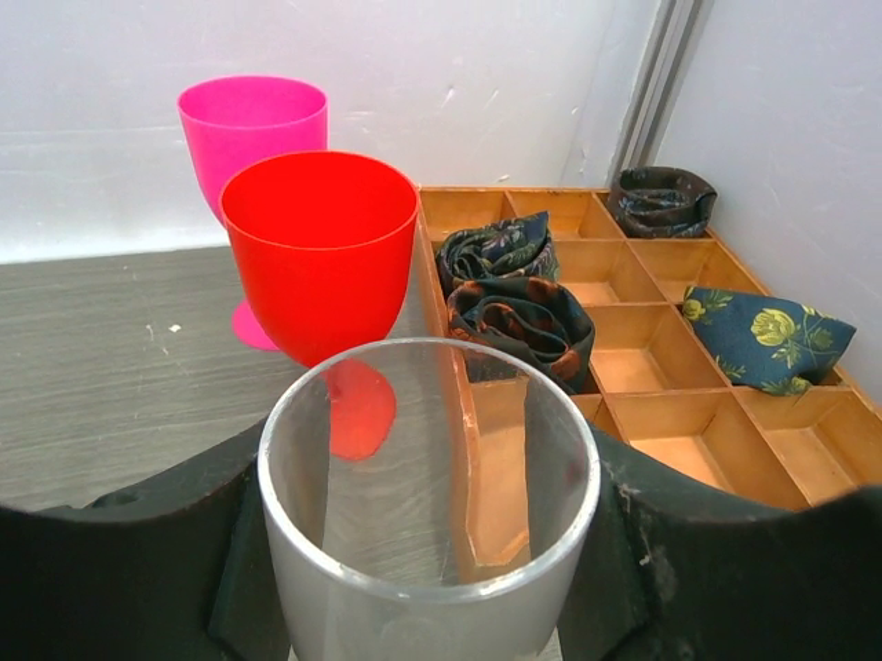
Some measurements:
Q: Say whether the tray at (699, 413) is less than 20 inches from the pincer tips. (Y/N)
A: Y
